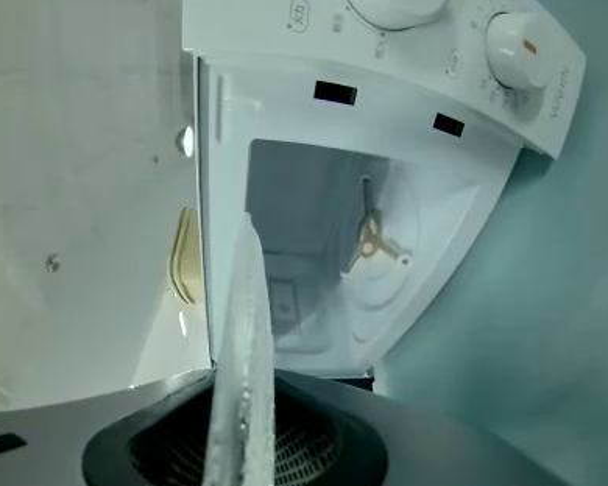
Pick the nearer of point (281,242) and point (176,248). point (176,248)
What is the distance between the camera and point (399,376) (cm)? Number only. 28.2
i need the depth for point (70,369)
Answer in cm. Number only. 151.9
